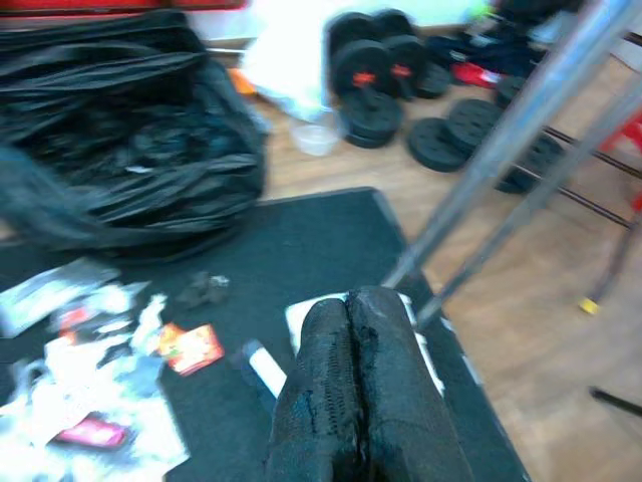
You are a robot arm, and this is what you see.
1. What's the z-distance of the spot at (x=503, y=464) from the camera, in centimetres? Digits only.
74.2
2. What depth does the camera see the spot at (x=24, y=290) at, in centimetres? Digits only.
77.0
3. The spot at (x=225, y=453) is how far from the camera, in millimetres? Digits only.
672
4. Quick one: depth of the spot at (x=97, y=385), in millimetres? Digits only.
679
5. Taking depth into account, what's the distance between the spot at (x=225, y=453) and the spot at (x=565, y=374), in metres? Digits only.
0.718
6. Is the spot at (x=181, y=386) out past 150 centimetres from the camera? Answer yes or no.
No.
